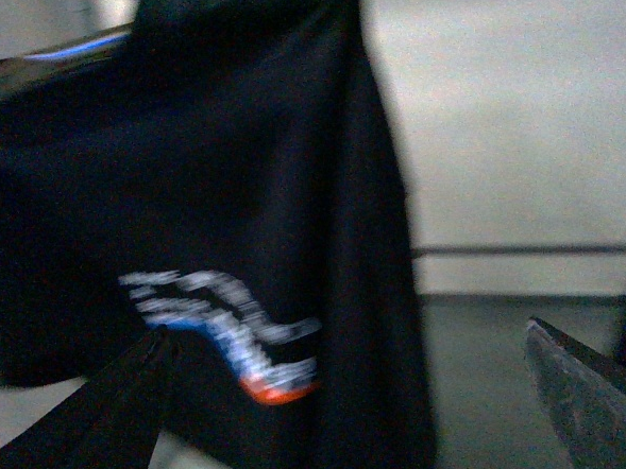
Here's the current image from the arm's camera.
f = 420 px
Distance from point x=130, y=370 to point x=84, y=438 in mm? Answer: 16 mm
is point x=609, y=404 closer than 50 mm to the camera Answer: no
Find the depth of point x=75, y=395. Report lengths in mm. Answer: 74 mm
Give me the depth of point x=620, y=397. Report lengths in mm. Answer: 73 mm
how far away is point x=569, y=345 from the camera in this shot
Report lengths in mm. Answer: 88 mm
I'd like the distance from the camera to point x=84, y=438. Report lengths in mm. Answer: 66 mm
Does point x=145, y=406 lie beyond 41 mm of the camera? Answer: yes
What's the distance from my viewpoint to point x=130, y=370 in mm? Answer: 80 mm
